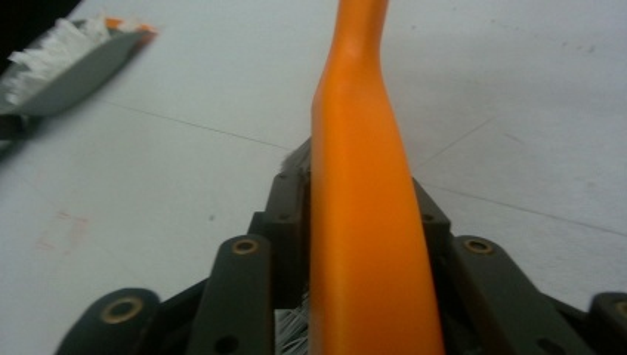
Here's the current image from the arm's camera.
> Pixel x=541, y=73 or pixel x=36, y=271, which one's closer?
pixel x=541, y=73
> Find the depth of the smooth orange handle at x=367, y=221.
0.073 m
> Which of these is closer to the viewer: pixel x=105, y=201 or pixel x=491, y=228?
pixel x=491, y=228
> Camera-to-pixel x=191, y=141 range?
0.201 m
> At what distance from the camera does pixel x=213, y=83 appear?
0.223 m
> Find the depth of pixel x=135, y=258.
0.174 m
